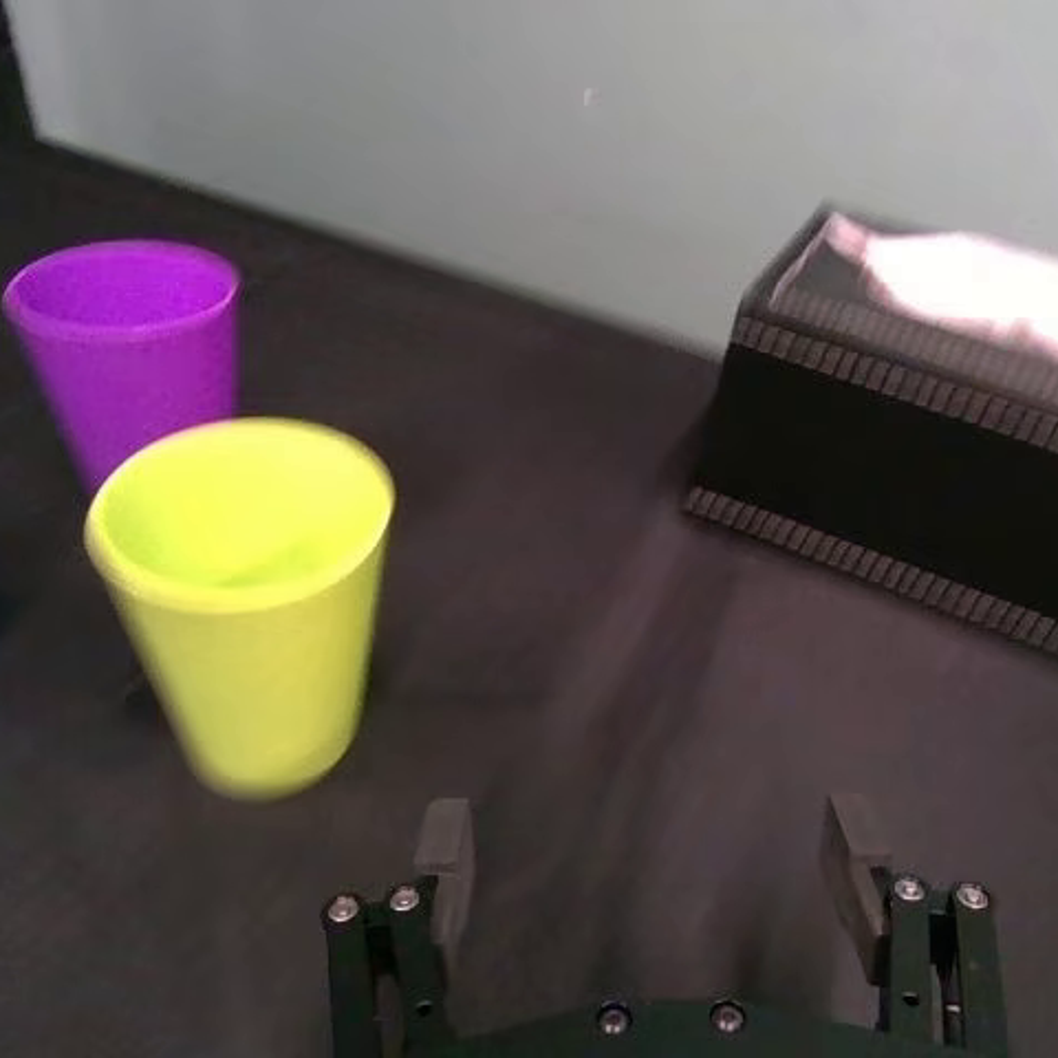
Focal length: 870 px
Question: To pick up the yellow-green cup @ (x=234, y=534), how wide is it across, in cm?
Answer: About 5.7 centimetres, judging by the image.

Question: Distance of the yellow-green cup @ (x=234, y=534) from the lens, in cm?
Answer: The yellow-green cup @ (x=234, y=534) sits about 22.8 centimetres away.

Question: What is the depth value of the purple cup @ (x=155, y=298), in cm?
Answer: The purple cup @ (x=155, y=298) sits about 29.7 centimetres away.

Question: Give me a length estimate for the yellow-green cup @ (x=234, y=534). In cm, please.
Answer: It comes to about 9.8 centimetres.

